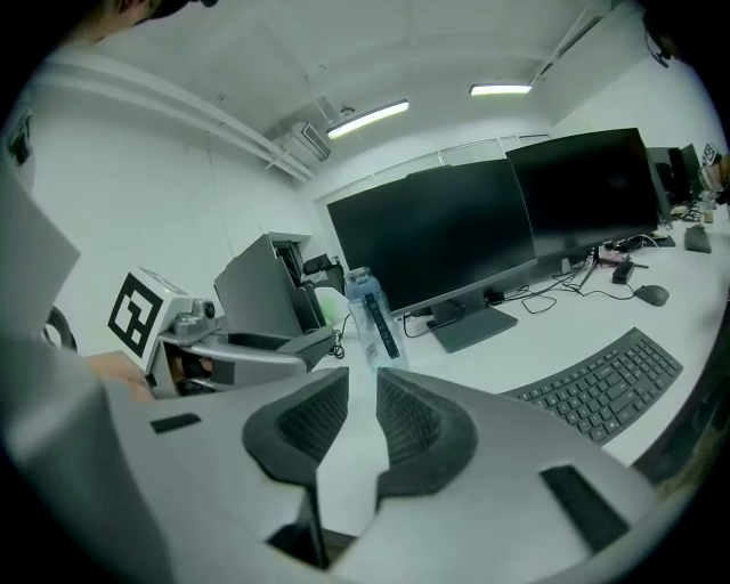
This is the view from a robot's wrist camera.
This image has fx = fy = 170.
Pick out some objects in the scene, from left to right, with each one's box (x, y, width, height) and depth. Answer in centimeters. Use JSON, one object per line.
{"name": "white air conditioner", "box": [282, 122, 49, 45], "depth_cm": 206.8}
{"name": "black computer monitor", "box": [328, 160, 208, 191], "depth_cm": 39.1}
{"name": "clear plastic water bottle", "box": [346, 267, 62, 105], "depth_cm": 31.7}

